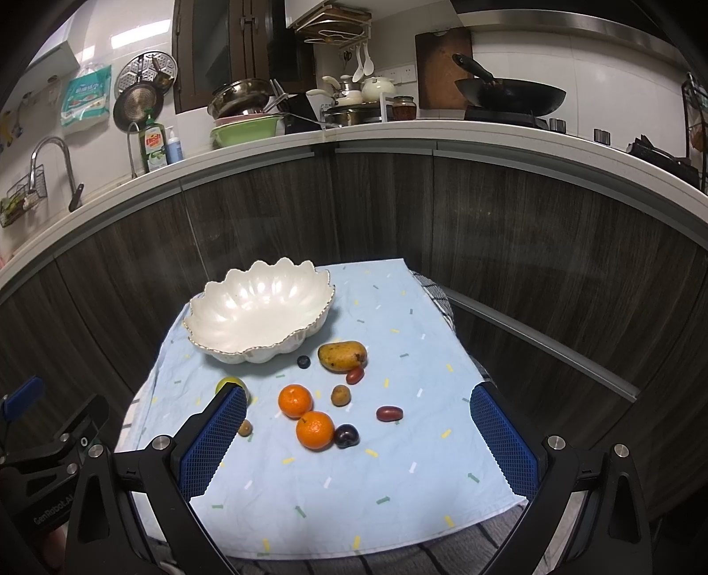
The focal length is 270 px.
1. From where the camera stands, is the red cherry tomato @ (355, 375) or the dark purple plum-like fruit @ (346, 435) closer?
dark purple plum-like fruit
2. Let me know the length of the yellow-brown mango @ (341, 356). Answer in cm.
7.0
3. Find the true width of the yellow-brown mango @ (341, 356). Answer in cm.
4.7
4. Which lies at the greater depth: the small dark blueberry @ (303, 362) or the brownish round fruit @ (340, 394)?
small dark blueberry
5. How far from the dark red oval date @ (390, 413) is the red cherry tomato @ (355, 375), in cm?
8.1
